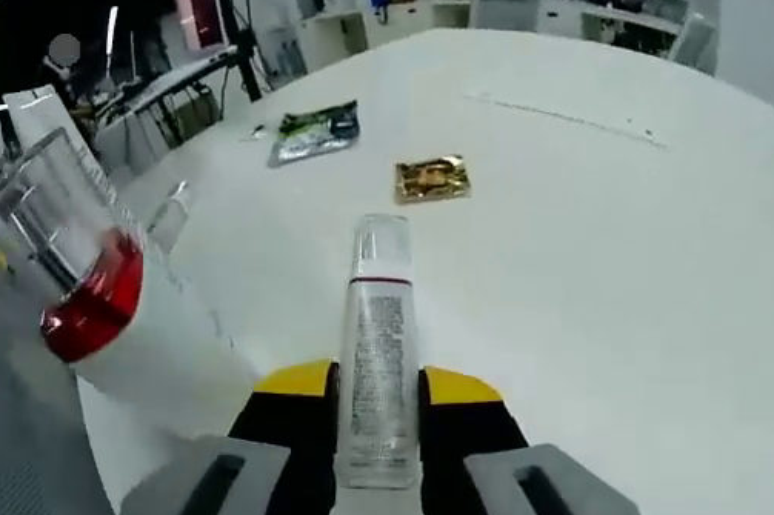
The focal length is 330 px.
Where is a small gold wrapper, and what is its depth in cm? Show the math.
Position in the image: (437, 179)
Edges: (396, 185), (466, 174)
Size in pixels = √((466 − 396)² + (185 − 174)²) = 71 px
Physical size ≈ 6.4 cm
Distance from the camera = focal length × physical size / size in pixels = 330 × 6.4 / 71 = 29.7 cm
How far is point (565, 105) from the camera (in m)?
0.371
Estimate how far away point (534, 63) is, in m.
0.531
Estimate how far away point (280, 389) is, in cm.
8.4
